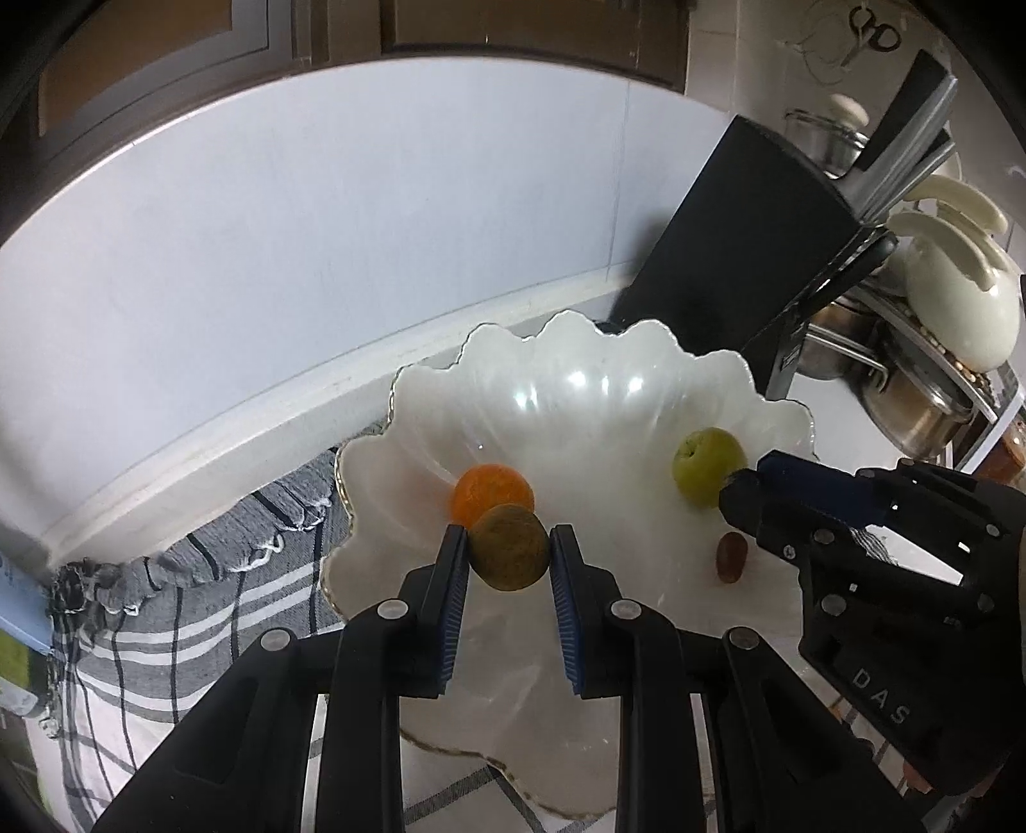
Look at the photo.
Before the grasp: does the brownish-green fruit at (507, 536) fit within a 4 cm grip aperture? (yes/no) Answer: Yes.
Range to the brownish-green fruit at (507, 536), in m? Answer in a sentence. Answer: From where the picture was taken, the brownish-green fruit at (507, 536) is about 0.109 m away.
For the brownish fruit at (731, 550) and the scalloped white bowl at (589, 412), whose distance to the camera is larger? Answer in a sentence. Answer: Ranking the brownish fruit at (731, 550) and the scalloped white bowl at (589, 412) by depth, the farther comes out as the scalloped white bowl.
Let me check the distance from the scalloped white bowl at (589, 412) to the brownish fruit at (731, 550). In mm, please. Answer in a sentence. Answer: The distance separating the scalloped white bowl at (589, 412) and the brownish fruit at (731, 550) is roughly 133 mm.
